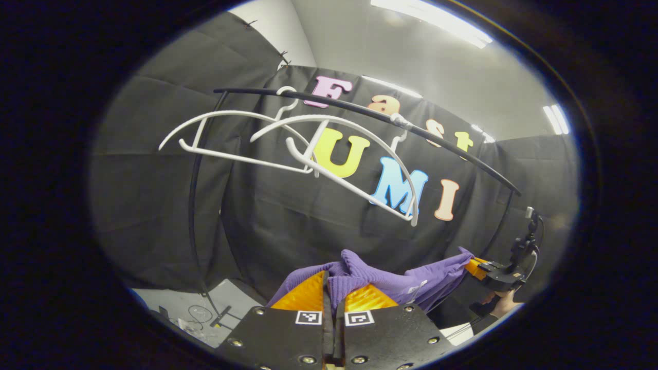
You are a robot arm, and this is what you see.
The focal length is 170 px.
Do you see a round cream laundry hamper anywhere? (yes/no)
no
